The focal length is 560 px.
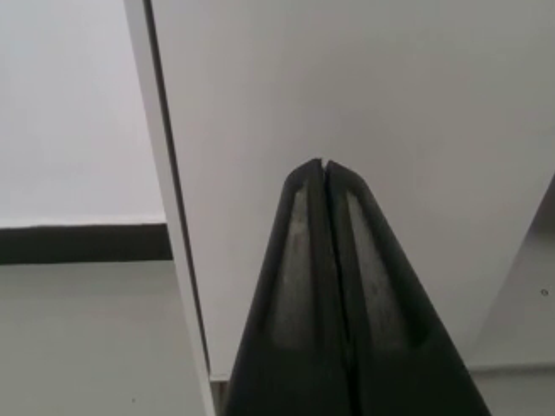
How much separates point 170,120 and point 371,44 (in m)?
0.126

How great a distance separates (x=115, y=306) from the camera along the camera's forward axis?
0.814 m

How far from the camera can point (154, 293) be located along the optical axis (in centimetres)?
83.1

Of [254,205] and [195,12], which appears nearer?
[195,12]

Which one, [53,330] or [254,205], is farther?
[53,330]

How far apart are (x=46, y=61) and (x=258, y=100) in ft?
1.366

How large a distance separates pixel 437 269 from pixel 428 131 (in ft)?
0.478

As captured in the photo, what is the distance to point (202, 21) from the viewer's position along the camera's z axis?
0.951 feet

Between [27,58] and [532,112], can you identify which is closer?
[532,112]

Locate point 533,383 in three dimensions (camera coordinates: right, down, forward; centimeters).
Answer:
(33.0, 22.6, 71.2)

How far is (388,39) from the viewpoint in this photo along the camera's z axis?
30.6cm

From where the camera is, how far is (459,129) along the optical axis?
35.4cm

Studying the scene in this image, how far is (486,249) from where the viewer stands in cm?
44.1

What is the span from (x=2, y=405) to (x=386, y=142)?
2.070 ft

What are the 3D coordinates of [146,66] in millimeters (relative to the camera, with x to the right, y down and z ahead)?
(-72, -78, 303)

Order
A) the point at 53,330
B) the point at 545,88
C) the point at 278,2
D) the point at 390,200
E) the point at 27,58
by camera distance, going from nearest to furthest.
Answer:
the point at 278,2 → the point at 545,88 → the point at 390,200 → the point at 27,58 → the point at 53,330

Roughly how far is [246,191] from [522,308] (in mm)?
420

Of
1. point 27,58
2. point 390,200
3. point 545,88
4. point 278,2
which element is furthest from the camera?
point 27,58

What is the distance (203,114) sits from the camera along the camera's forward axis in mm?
332

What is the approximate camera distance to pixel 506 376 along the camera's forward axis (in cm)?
72.2

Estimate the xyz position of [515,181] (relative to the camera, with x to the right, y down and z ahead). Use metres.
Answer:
(0.168, -0.019, 0.390)

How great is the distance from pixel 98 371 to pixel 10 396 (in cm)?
11.3

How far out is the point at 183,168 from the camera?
1.178 ft
